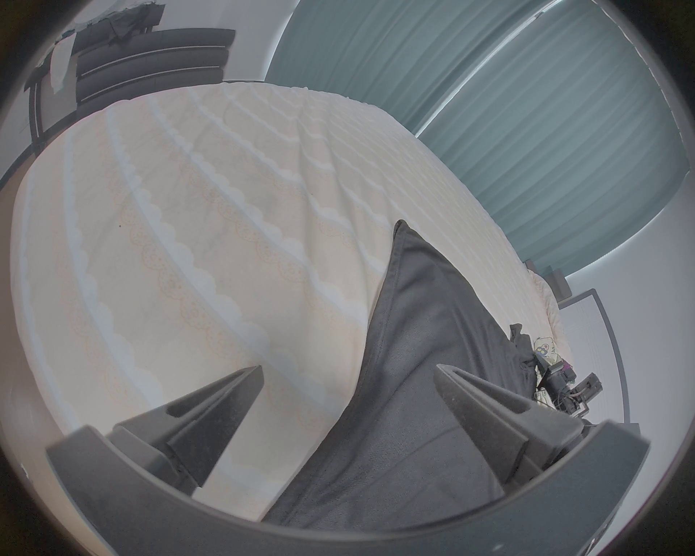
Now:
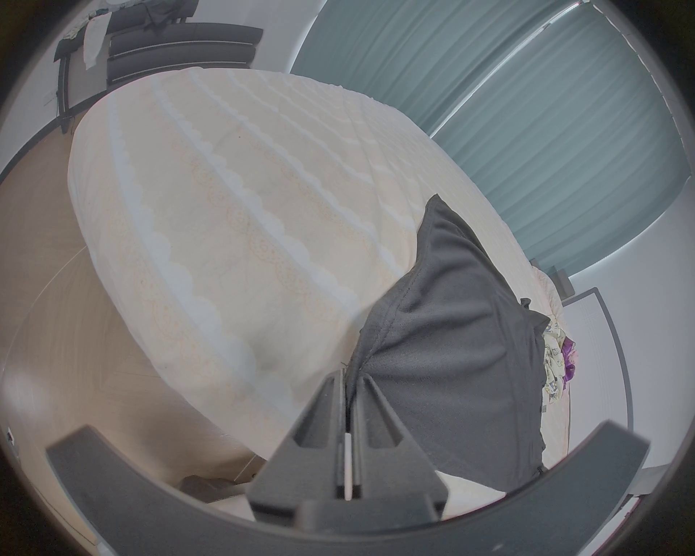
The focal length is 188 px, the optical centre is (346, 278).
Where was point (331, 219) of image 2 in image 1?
[224, 354]
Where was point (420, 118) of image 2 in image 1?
[405, 116]
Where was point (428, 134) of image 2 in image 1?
[413, 132]
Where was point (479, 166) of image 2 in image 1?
[470, 165]
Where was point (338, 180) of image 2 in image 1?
[248, 265]
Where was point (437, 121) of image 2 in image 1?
[423, 118]
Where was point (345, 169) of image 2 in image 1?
[265, 237]
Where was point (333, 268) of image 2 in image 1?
hidden
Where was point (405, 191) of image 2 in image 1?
[366, 240]
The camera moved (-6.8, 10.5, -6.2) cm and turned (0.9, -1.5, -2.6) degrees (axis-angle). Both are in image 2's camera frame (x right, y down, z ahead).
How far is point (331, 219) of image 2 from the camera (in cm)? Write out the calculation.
Match in image 1: (224, 354)
Lens distortion: too large to triangulate
Estimated depth ~ 17.2 cm
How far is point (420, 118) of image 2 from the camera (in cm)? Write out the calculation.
Match in image 1: (405, 116)
Lens distortion: too large to triangulate
Estimated depth ~ 112.3 cm
